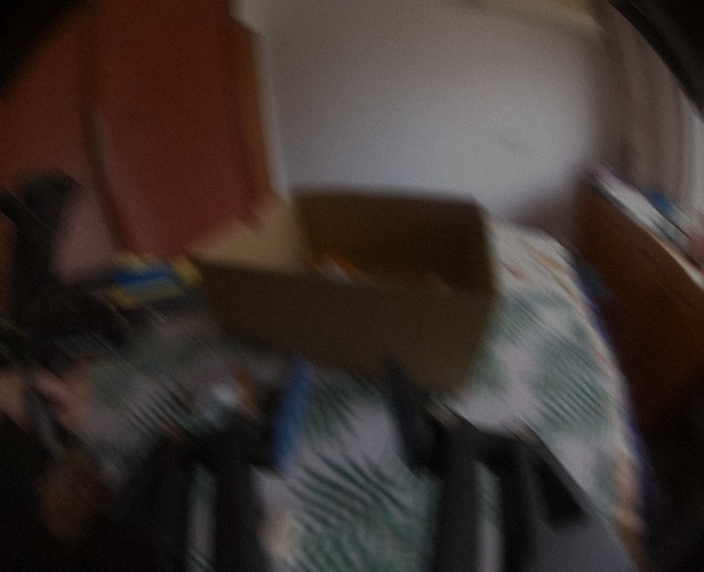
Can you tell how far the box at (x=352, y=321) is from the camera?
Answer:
22.0cm.
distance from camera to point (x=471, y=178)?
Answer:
I'd estimate 165.8cm.
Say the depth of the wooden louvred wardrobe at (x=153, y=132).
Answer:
I'd estimate 64.1cm.
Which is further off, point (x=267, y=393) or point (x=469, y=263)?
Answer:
Point (x=469, y=263), by depth.
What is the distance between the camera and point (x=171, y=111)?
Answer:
67.3cm, roughly.
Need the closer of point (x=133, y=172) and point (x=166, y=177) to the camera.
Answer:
I'd say point (x=133, y=172).
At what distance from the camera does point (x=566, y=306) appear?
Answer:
I'd say 30.5cm.
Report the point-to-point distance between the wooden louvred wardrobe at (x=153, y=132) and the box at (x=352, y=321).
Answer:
The distance is about 98.0cm.
